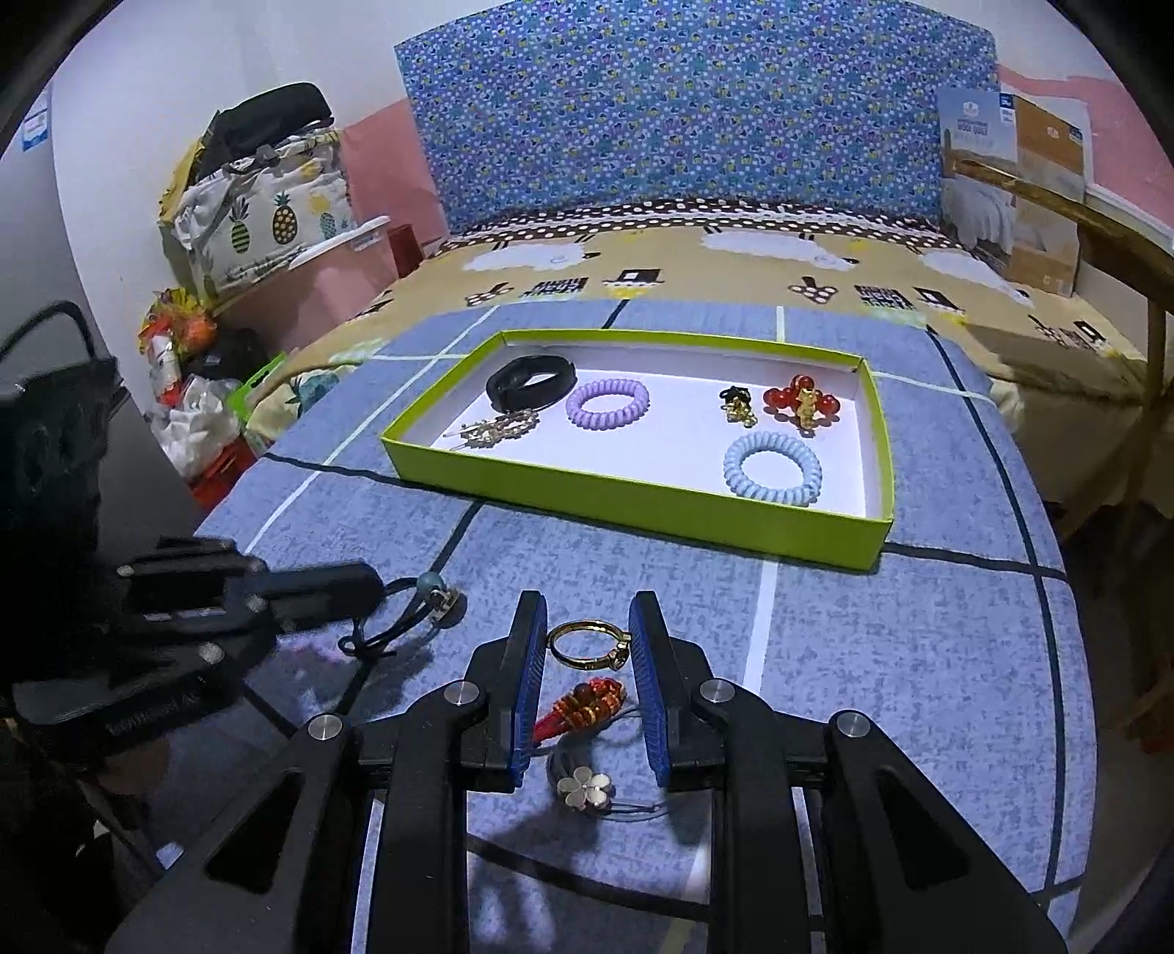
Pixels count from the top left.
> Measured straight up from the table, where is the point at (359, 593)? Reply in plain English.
Measured up from the table, the point at (359, 593) is at 5.1 cm.
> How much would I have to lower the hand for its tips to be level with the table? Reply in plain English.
The fingertips are 4.9 cm off the table.
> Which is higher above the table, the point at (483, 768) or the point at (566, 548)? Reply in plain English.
The one that's higher is the point at (483, 768).
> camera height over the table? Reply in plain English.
The camera is 16.3 cm above the table.
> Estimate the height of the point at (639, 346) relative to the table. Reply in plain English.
Measured up from the table, the point at (639, 346) is at 1.9 cm.
